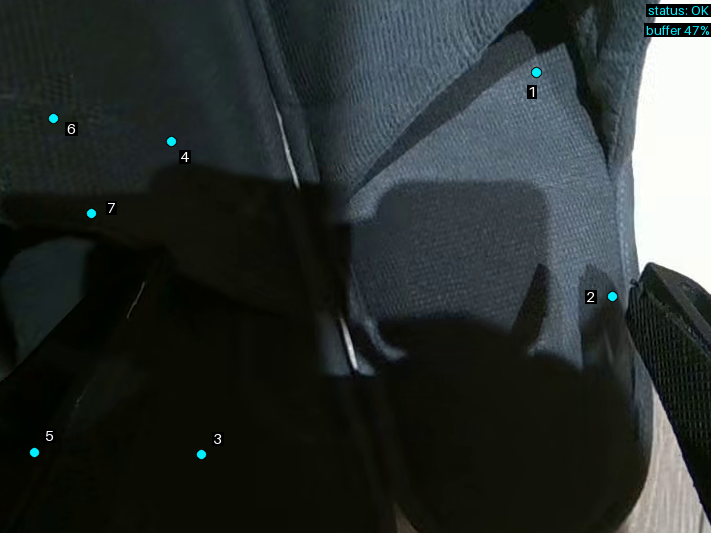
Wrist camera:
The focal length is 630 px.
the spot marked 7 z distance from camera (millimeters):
126
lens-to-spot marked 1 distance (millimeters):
173
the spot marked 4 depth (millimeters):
136
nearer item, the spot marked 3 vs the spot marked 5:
spot marked 5
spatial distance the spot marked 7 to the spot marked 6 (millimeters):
19
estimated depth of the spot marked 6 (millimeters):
121
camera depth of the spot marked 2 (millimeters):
171
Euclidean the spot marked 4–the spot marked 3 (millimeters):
77
